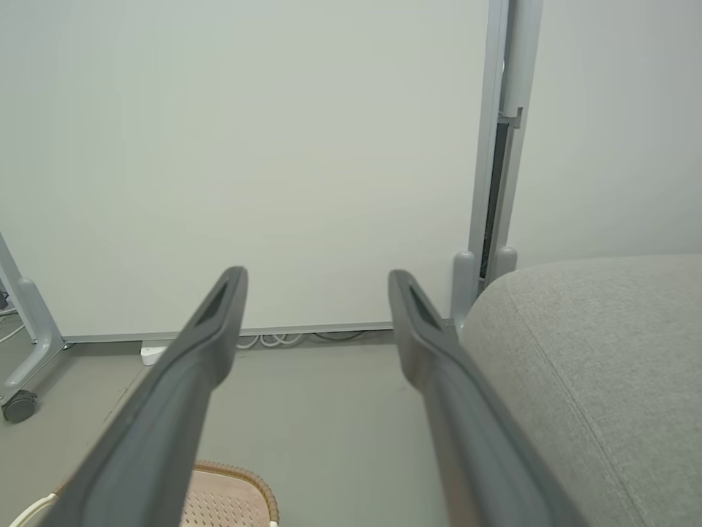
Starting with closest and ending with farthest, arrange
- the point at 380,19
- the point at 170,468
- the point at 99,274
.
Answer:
the point at 170,468 → the point at 380,19 → the point at 99,274

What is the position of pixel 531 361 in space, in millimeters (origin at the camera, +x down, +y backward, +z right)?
(89, -338, 163)

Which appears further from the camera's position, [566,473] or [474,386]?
[566,473]

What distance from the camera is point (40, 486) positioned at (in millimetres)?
544

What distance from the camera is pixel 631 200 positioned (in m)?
0.683

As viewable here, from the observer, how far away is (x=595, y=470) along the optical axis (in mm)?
241

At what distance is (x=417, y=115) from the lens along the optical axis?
597mm

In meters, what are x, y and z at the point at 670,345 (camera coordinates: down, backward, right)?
(0.065, -0.294, 0.253)

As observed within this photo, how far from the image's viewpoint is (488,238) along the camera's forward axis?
729mm

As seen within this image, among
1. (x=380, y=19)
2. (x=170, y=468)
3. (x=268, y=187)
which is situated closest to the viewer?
(x=170, y=468)

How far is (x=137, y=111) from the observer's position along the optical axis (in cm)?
57.0

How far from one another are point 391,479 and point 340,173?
512 mm

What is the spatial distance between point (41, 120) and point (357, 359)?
76.6cm

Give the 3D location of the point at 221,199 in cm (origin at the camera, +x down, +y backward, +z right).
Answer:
(-11.9, -64.7, -24.1)

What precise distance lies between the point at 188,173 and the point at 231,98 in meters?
0.156

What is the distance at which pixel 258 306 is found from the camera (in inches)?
30.00

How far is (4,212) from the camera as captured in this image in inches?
25.15

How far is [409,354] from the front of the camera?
0.287 feet

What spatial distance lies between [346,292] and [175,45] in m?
0.530

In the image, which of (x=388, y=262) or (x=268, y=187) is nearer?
(x=268, y=187)

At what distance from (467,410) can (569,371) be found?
0.291 m

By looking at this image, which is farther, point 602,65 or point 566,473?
point 602,65

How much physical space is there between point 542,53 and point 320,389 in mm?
707
